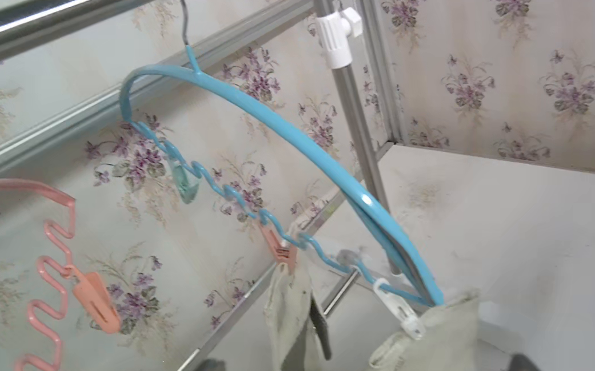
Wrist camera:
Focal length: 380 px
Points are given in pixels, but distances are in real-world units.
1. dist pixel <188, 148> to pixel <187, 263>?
17.9 centimeters.
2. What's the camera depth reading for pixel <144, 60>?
58.9 centimeters.
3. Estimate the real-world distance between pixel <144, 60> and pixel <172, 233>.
25.2 centimeters.
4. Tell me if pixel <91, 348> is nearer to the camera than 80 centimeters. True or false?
True.
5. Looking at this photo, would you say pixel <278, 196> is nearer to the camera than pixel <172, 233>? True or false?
False.
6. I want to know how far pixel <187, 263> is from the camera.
68.8 centimeters.
